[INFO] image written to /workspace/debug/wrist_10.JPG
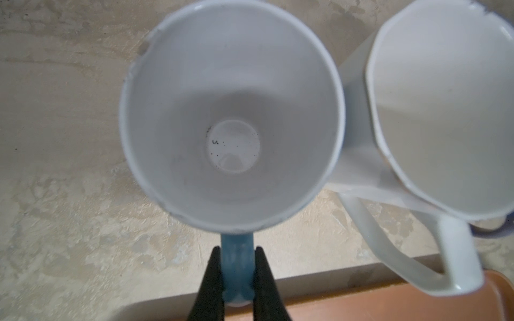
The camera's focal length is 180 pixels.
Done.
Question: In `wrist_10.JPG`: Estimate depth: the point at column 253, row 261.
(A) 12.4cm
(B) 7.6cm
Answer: B

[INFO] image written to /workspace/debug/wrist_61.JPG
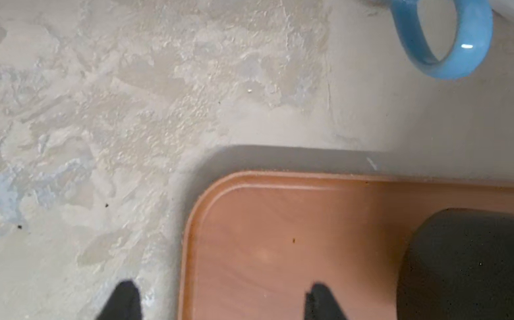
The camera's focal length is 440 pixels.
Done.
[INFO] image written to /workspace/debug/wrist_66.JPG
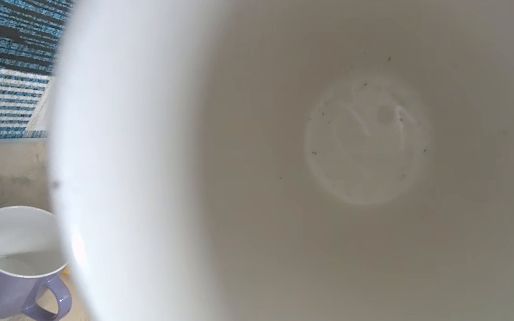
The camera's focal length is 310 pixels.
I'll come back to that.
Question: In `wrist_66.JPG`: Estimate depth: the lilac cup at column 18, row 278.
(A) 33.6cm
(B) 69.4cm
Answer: A

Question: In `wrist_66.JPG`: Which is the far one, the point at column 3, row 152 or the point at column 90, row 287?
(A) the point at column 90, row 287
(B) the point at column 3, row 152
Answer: B

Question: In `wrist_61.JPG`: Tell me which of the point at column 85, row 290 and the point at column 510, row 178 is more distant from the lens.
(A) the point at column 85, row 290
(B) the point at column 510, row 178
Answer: B

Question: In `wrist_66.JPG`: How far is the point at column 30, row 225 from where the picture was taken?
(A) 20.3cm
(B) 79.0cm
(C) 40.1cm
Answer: C

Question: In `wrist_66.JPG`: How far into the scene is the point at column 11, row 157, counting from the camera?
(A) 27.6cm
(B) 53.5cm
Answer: B

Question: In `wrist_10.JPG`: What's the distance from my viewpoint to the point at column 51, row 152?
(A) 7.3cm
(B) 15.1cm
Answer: B

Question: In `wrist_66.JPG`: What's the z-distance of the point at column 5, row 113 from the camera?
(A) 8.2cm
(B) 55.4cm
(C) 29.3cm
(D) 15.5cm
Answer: B

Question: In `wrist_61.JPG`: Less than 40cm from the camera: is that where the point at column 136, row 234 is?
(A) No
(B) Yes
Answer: B

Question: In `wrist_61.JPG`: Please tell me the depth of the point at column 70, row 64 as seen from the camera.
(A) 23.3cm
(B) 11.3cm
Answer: A

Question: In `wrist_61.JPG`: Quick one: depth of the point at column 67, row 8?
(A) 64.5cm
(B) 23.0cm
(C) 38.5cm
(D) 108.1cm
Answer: B

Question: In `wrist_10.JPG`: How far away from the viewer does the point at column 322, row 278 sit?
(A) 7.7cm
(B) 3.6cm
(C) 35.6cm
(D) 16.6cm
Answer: D

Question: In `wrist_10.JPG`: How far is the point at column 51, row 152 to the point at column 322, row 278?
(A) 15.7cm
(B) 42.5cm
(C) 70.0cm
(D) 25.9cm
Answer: D

